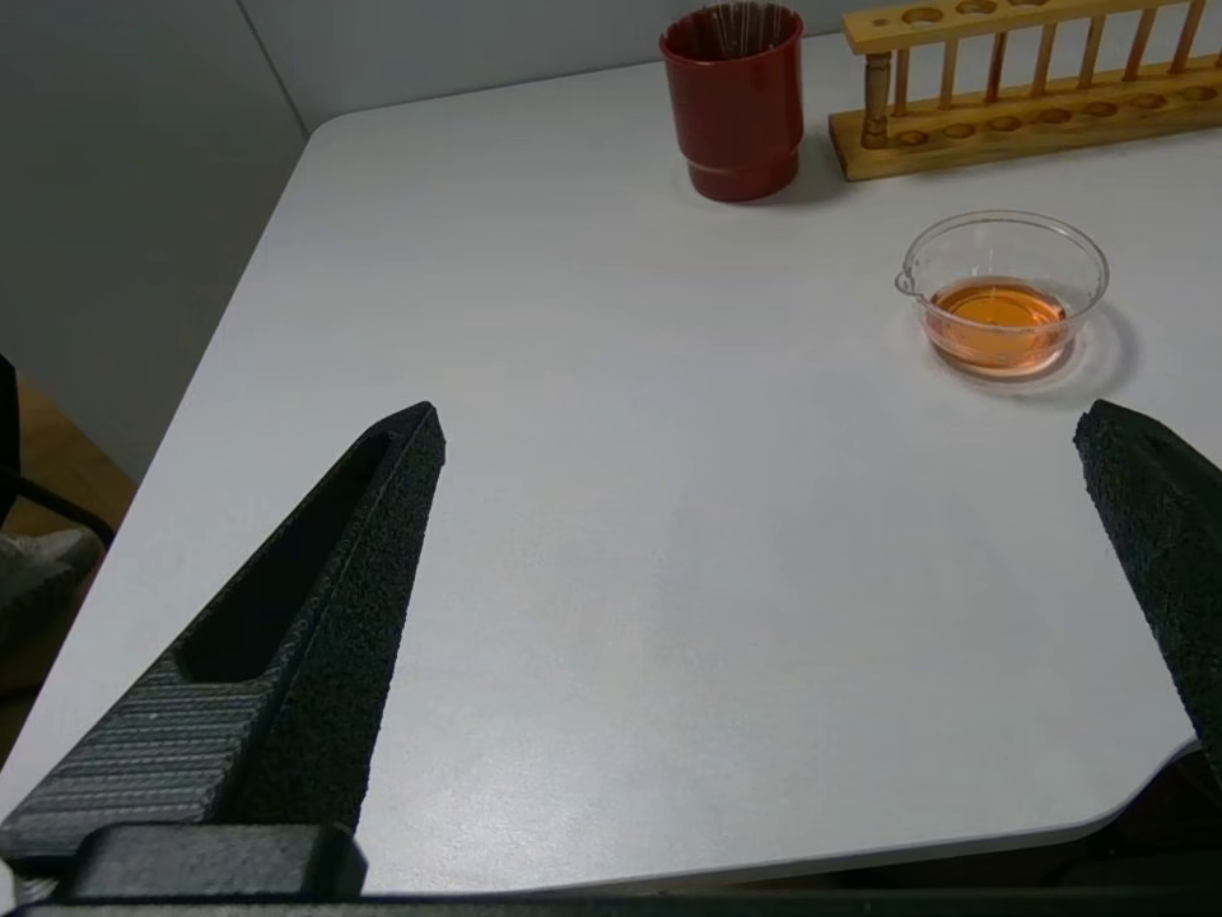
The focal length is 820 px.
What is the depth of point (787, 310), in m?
0.422
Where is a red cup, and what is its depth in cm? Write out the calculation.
Location: (750, 148)
Edge pixels: (672, 101), (801, 101)
Size in the image = 801 − 672 = 129 px
Actual size ≈ 7.4 cm
Distance from the camera = focal length × actual size / size in the image = 820 × 7.4 / 129 = 47.0 cm
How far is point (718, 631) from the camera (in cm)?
31.4
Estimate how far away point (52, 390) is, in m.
0.914
